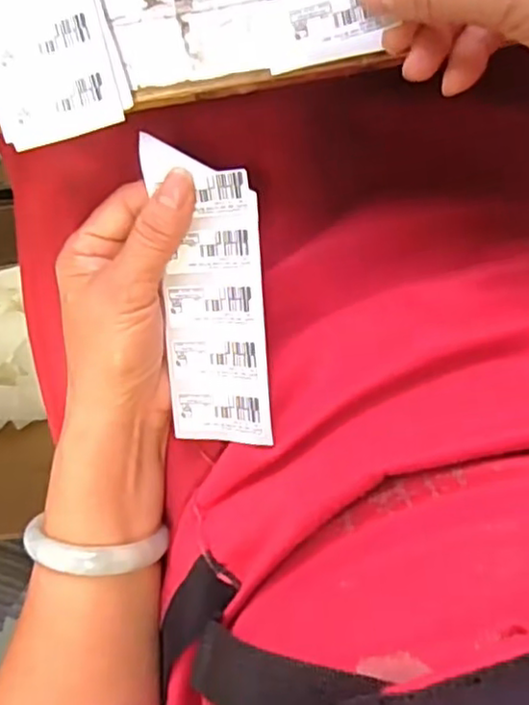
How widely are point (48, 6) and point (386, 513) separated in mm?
251

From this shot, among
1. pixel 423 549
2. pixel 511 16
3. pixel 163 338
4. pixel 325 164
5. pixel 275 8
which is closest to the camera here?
pixel 511 16

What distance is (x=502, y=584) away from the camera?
219 millimetres

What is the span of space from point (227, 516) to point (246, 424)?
0.042m

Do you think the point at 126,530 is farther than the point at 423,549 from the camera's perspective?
Yes

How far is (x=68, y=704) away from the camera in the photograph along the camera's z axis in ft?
1.009

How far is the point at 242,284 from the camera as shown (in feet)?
0.960

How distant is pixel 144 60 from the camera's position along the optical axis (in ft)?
0.905

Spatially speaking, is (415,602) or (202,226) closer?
(415,602)

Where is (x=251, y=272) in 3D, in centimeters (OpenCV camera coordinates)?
(-0.6, -3.6, 29.0)

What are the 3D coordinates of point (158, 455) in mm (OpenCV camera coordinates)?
(-54, 51, 334)

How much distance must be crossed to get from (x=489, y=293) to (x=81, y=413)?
19.3 centimetres

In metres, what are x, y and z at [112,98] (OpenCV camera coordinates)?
(-0.066, -0.110, 0.266)

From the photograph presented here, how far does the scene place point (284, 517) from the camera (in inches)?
10.96

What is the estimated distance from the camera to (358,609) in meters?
0.242

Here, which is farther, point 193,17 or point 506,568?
point 193,17

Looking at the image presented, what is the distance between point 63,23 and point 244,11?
79 millimetres

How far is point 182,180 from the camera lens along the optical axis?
27.8 cm

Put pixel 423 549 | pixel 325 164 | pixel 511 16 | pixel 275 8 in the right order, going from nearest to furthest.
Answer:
pixel 511 16, pixel 423 549, pixel 275 8, pixel 325 164

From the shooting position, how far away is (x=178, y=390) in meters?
0.319

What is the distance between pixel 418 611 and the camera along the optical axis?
9.01 inches

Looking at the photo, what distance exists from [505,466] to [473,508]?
0.019 m

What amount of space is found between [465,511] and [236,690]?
10.2 centimetres
